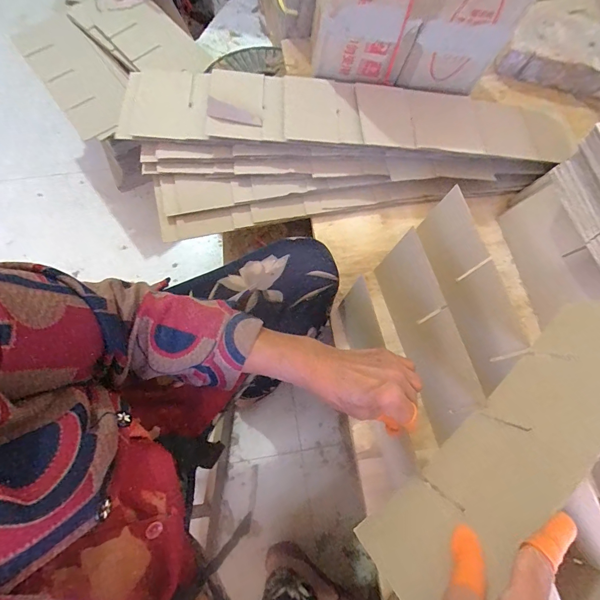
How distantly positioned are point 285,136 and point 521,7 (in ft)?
1.16

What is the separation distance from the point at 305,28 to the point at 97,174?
0.64 m

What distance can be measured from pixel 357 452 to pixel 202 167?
0.47 metres

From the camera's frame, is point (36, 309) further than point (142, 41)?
No

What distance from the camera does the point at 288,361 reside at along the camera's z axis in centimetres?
34.7

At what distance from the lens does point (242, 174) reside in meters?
0.56

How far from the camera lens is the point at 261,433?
80.3 centimetres

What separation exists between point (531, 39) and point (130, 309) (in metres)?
0.80

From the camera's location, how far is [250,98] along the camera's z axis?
21.81 inches

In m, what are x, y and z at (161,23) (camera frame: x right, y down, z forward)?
(-0.287, -0.573, 0.748)

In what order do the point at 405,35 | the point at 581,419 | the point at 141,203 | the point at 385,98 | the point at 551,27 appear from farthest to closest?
1. the point at 141,203
2. the point at 551,27
3. the point at 385,98
4. the point at 405,35
5. the point at 581,419

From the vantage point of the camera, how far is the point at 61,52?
0.78m

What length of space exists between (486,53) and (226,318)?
551 mm

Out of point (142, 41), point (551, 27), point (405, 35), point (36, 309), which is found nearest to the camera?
point (36, 309)

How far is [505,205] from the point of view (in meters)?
0.61

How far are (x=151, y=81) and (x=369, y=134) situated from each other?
13.90 inches

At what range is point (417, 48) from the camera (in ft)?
1.76

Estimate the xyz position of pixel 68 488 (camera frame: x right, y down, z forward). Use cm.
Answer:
(-13.0, 10.6, 20.4)

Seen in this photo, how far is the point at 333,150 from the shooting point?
54.5cm

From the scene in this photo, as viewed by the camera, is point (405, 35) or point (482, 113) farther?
point (482, 113)

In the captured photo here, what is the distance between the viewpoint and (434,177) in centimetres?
57.6

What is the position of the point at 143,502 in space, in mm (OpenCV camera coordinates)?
(-124, 160, 285)

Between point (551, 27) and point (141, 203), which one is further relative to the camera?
point (141, 203)
